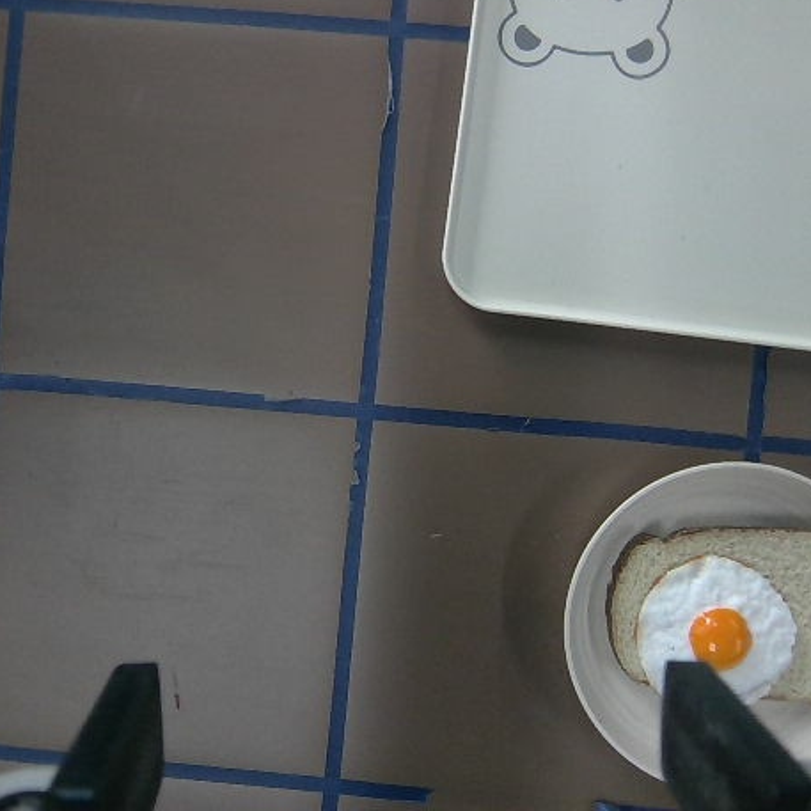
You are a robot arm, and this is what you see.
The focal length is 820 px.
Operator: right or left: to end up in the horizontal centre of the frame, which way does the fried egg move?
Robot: Left.
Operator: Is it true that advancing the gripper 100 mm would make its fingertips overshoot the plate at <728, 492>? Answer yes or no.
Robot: No.
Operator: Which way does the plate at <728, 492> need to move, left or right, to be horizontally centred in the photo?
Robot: Left.
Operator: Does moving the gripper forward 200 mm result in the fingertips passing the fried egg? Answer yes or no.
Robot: No.
